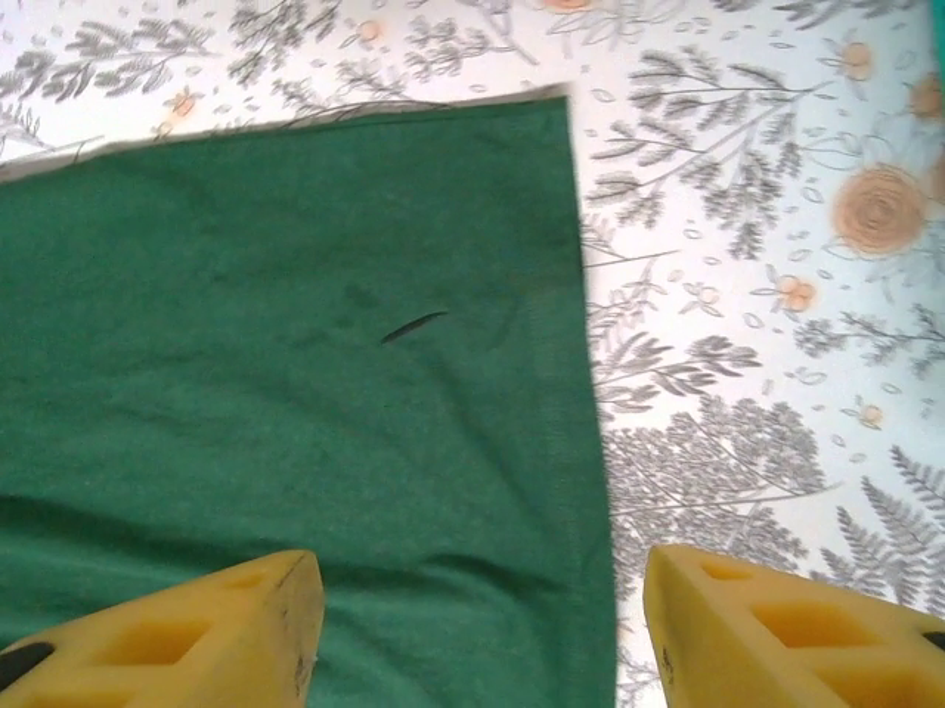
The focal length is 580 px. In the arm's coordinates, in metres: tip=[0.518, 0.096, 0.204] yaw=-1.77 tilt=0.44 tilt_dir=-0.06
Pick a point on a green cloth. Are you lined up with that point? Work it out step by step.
Green cloth: pixel (214, 406)
Going straight down, the gripper lands at: (502, 427)
Error right in the picture ~ -0.141 m
Error up in the picture ~ 0.010 m
Picture right, in the arm's axes = (cos(yaw), sin(yaw)) = (cos(-1.77), sin(-1.77)) = (-0.198, -0.980)
Picture up, in the arm's axes = (-sin(yaw), cos(yaw)) = (0.980, -0.198)
Move = error right * picture right + error up * picture up = -0.141 * (-0.198, -0.980) + 0.010 * (0.980, -0.198) = (0.038, 0.136) m
New position = tip + move = (0.518, 0.096) + (0.038, 0.136) = (0.556, 0.232) m
Distance to move = sqrt(0.038**2 + 0.136**2) = 0.141 m
Lined up (within 0.02 m)? 0.141 >= 0.02, so no
